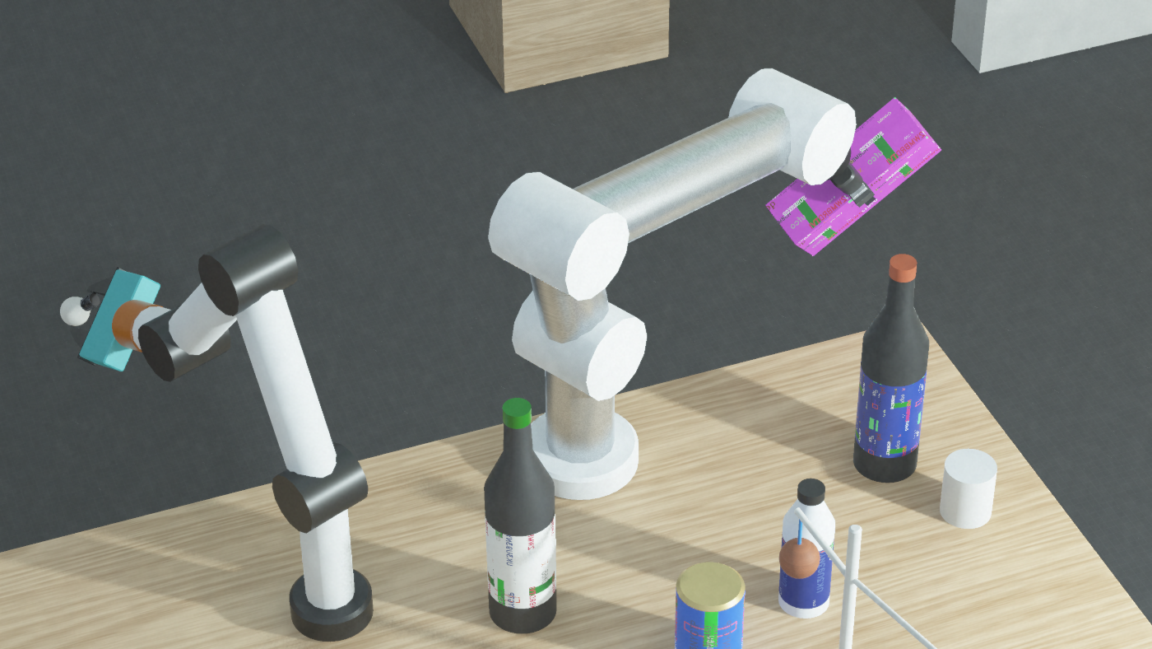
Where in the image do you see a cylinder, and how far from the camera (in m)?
[968, 488], 2.943 m

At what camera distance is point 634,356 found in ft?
9.68

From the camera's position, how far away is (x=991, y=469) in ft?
9.70

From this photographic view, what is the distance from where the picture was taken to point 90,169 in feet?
15.68

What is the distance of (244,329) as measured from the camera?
8.751 feet

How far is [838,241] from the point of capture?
459.2 cm

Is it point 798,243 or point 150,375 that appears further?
point 150,375

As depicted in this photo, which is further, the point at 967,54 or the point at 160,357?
the point at 967,54

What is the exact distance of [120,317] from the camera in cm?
292.4

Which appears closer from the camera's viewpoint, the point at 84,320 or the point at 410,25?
the point at 84,320

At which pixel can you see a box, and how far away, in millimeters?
(879, 167), 3248 millimeters

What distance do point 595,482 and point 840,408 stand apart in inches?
13.43

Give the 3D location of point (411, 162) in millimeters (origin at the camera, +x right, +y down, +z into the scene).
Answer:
(-306, -300, 4787)

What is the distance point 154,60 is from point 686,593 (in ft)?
8.59

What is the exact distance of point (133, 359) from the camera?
4.36 m

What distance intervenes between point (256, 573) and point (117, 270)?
39.1 centimetres

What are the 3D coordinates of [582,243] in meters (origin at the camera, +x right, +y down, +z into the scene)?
(0.007, -0.087, 2.763)

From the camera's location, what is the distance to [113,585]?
292.2 centimetres

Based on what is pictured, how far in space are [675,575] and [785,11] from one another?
244.2 cm
